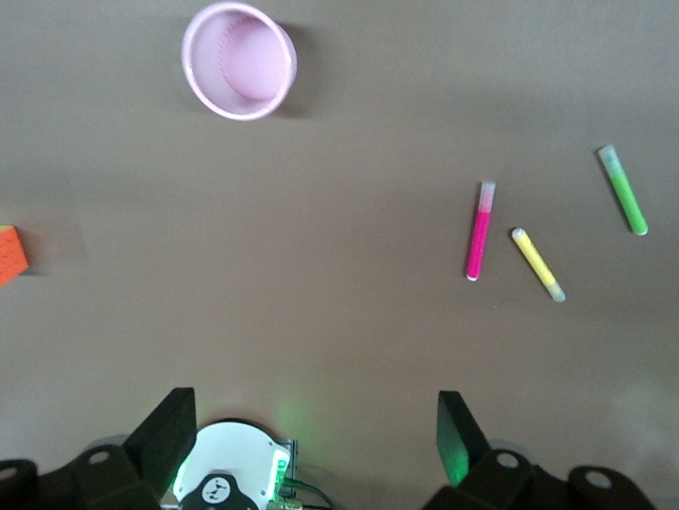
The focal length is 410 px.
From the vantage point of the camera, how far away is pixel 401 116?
45.6 cm

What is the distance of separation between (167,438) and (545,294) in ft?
1.817

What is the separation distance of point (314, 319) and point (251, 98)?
0.983 ft

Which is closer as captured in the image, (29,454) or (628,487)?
(628,487)

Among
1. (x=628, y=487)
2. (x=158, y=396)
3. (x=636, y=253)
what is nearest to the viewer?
(x=628, y=487)

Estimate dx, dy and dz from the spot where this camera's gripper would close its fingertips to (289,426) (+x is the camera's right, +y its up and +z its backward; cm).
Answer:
(-7.8, -21.5, -51.8)

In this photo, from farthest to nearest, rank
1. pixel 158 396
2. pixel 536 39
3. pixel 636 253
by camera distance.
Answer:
1. pixel 158 396
2. pixel 636 253
3. pixel 536 39

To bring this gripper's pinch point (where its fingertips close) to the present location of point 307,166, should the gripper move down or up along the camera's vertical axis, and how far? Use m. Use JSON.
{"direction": "up", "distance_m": 0.171}

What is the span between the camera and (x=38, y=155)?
473 mm

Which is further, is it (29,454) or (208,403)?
(29,454)

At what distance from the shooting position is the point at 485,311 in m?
0.580

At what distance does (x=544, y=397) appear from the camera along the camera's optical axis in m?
0.657

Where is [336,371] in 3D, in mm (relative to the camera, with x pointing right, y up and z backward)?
(-9, -170, -627)

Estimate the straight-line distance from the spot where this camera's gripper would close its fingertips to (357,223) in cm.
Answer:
36.9

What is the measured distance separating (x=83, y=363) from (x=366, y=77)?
1.889 feet

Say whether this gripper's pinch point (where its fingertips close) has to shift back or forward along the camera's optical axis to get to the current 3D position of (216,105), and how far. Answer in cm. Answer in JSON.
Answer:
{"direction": "forward", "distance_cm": 19.9}

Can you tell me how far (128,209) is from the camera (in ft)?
1.655

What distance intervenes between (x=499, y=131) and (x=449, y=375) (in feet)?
1.201

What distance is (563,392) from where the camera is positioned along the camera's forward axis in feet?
2.141

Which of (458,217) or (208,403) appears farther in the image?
(208,403)

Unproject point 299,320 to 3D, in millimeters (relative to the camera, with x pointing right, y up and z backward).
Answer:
(-61, -86, -583)

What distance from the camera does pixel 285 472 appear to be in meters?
0.707

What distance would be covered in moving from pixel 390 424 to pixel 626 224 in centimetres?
45.4

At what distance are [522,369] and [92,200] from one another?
0.643m

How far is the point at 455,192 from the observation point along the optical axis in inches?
19.61

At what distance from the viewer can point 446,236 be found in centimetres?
52.5

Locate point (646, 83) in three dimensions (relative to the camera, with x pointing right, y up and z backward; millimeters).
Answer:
(329, 190, -442)
